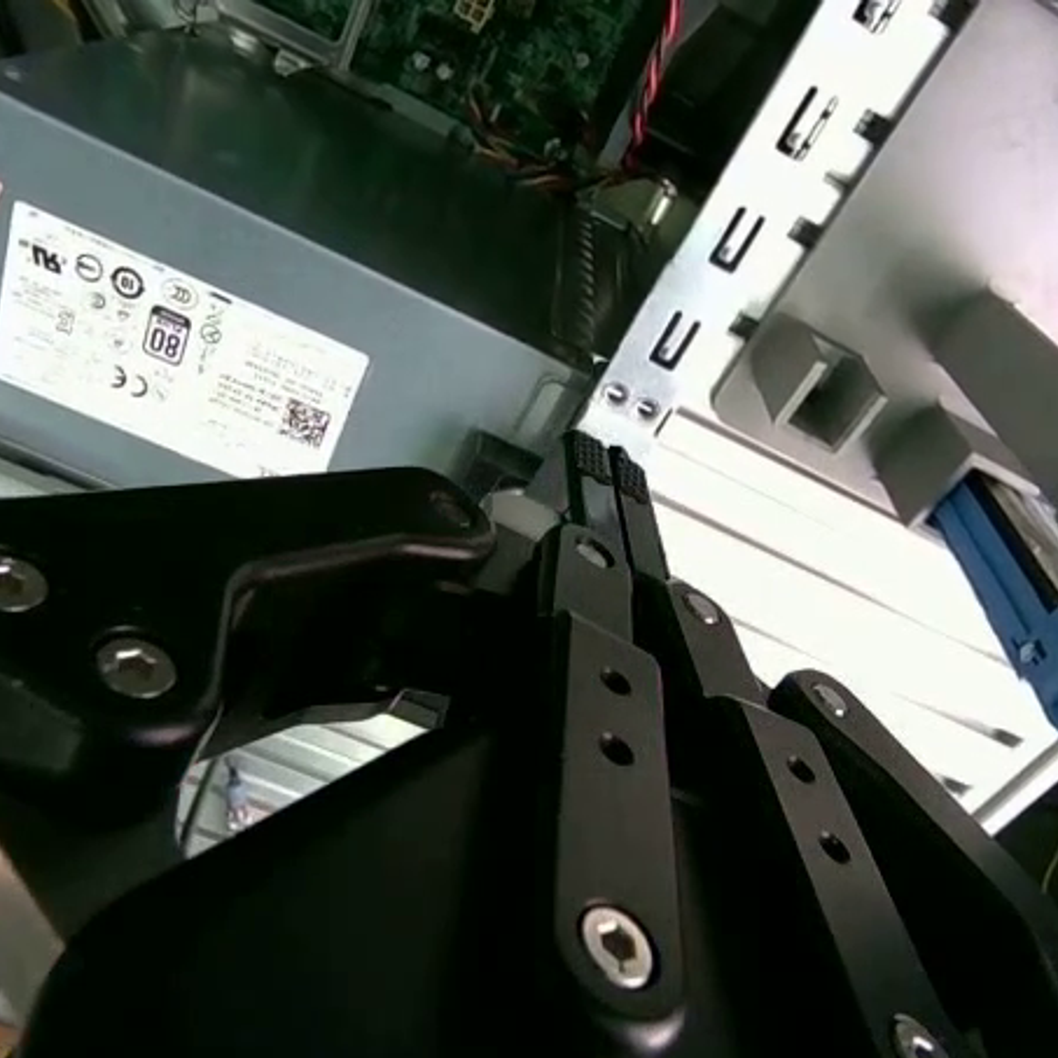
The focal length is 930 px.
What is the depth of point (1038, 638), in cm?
27.4
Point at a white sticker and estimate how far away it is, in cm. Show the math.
Location: (117, 337)
Opposite edges: (3, 288), (342, 428)
Apparent size = √((342 − 3)² + (428 − 288)²) = 367 px
Real size ≈ 7.7 cm
Depth = focal length × real size ÷ apparent size = 930 × 7.7 ÷ 367 = 19.5 cm
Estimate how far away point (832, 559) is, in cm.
41.4
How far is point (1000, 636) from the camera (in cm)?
29.2
